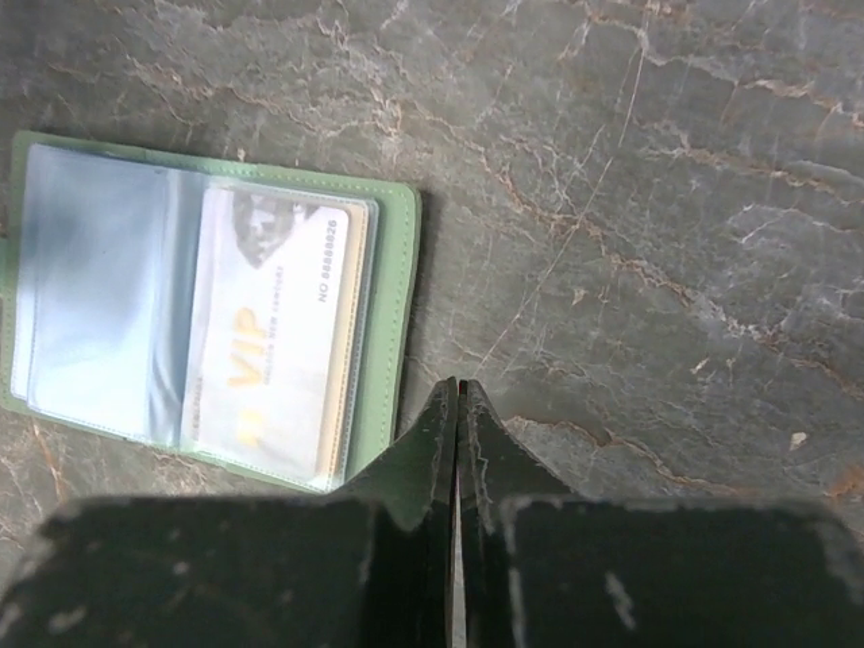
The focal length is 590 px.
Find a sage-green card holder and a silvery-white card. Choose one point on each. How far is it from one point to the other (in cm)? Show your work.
Sage-green card holder: pixel (203, 277), depth ~ 19.1 cm
Silvery-white card: pixel (270, 257), depth ~ 18.3 cm
Offset in the image plane ~ 2.5 cm
Depth offset = 19.1 - 18.3 = 0.8 cm
Distance = sqrt(offset in the image plane**2 + depth offset**2) = sqrt(2.5**2 + 0.8**2) = 2.6 cm
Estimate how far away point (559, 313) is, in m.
0.173
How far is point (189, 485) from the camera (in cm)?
21.1
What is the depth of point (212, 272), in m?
0.189
